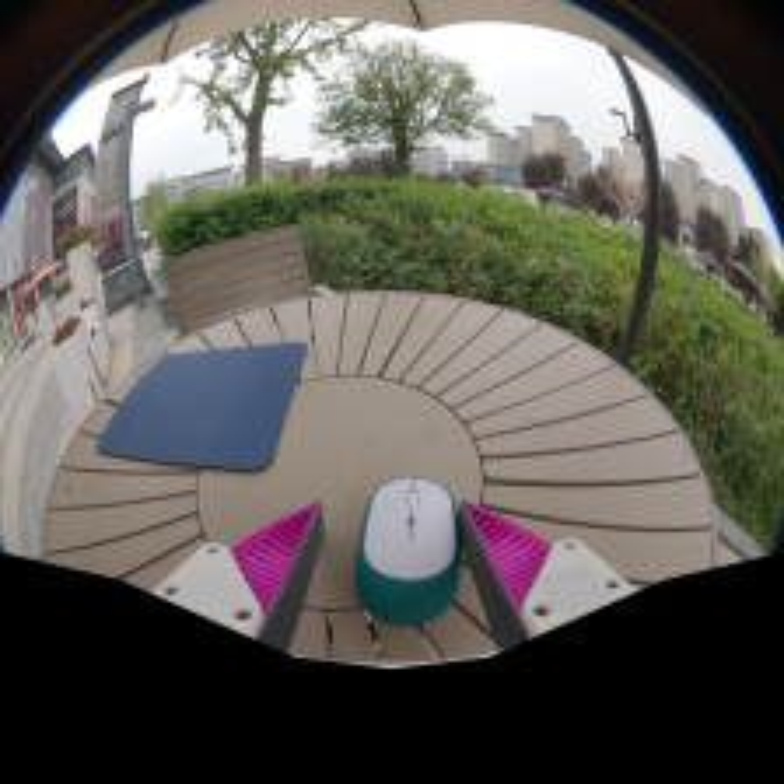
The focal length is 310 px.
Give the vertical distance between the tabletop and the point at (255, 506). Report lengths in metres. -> It's 0.000 m up.
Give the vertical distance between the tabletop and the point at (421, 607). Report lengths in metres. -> It's 0.040 m up.
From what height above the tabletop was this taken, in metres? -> The camera is at 0.190 m.
